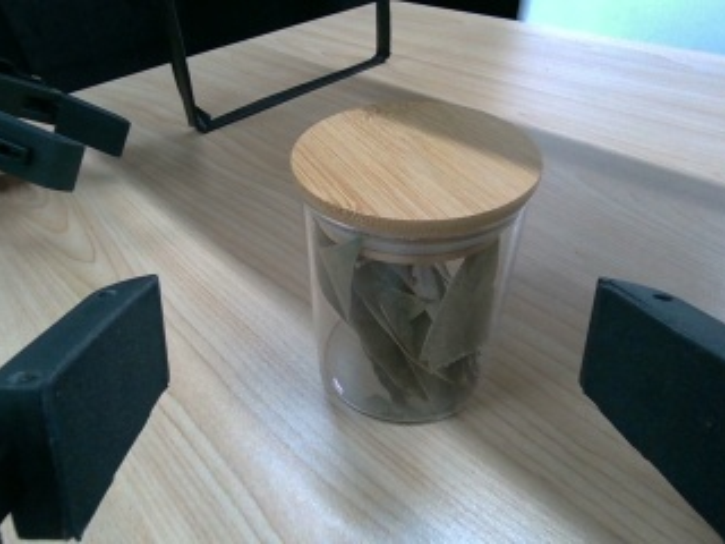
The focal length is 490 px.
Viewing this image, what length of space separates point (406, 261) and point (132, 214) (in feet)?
0.678

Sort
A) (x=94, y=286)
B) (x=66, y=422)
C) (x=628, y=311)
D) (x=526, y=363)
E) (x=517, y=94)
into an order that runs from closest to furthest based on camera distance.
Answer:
1. (x=66, y=422)
2. (x=628, y=311)
3. (x=526, y=363)
4. (x=94, y=286)
5. (x=517, y=94)

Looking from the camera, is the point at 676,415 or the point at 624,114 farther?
the point at 624,114

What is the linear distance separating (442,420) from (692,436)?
10.8 cm

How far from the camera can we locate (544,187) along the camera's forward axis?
0.922ft

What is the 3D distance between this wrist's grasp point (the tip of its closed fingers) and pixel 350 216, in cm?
2.0

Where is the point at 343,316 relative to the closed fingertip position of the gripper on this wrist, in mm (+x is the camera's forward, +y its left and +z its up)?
(32, 7, -7)

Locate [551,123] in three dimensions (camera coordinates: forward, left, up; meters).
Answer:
(0.343, -0.128, 0.101)

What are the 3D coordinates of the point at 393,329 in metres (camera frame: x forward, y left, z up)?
(0.141, -0.008, -0.016)

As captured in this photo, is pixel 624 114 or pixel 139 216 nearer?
pixel 139 216

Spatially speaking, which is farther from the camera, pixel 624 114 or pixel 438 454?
pixel 624 114

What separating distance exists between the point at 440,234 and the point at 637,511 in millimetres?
105

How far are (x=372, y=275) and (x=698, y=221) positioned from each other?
0.685 feet

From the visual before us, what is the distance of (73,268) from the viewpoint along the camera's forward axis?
9.24 inches

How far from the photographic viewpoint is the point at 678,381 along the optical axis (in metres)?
0.069

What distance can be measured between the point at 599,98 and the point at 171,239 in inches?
12.49

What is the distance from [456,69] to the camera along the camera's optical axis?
16.79 inches

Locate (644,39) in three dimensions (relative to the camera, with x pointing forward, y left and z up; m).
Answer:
(1.571, -0.868, 0.719)

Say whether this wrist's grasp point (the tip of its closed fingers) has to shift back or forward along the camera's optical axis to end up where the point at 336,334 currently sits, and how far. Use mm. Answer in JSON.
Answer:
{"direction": "forward", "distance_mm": 40}

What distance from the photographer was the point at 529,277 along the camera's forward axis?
22.5 cm

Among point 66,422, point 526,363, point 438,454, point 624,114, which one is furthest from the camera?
point 624,114

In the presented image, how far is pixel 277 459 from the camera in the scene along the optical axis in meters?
0.159

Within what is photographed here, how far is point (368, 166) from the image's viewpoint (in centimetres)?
13.1

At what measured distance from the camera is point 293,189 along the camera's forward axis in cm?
28.7

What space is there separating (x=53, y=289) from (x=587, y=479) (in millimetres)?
233

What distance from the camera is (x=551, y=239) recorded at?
0.806 feet

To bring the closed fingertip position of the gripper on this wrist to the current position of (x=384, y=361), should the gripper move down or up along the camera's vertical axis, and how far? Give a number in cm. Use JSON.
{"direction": "down", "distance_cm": 2.1}
